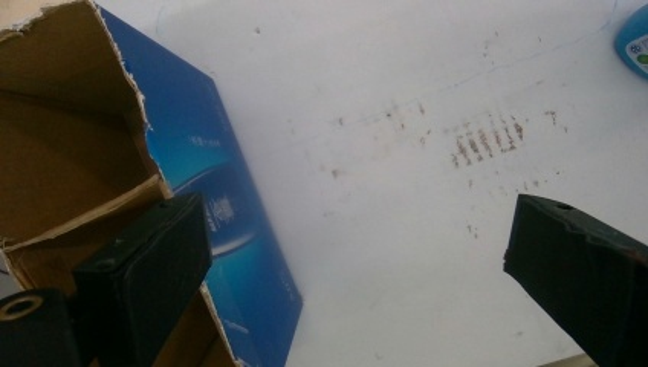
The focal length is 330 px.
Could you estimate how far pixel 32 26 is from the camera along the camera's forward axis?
6.71 inches

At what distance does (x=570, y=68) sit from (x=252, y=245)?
13.09 inches

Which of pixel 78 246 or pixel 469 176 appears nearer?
pixel 78 246

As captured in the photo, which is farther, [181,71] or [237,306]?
[181,71]

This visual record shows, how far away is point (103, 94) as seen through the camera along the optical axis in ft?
0.87

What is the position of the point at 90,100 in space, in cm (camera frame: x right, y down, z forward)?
(-18.8, -6.7, 26.4)

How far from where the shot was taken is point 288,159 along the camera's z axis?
33.1 cm

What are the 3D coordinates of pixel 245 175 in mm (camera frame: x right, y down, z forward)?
(-75, -8, 315)

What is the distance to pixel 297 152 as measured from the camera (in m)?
0.33

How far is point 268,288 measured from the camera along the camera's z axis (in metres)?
0.27

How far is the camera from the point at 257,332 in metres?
0.21

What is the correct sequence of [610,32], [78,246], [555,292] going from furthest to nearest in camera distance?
[610,32]
[78,246]
[555,292]

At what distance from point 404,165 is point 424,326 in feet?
0.55

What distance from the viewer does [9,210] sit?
188 mm

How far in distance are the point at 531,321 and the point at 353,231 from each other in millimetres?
205

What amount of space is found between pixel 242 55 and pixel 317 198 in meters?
0.16

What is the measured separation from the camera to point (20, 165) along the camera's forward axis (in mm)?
203

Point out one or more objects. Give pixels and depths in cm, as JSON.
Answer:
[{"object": "box", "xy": [222, 190], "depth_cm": 24.4}]
